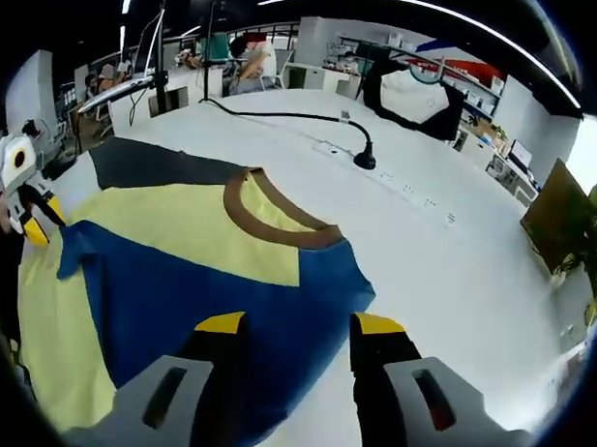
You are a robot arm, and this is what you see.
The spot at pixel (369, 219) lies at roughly 22.3 centimeters from the camera.
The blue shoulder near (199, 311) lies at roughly 12.3 centimeters from the camera.
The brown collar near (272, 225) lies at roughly 19.1 centimeters from the camera.
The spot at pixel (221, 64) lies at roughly 125.1 centimeters from the camera.
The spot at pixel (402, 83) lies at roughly 65.7 centimeters from the camera.
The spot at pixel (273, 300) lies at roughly 13.9 centimeters from the camera.
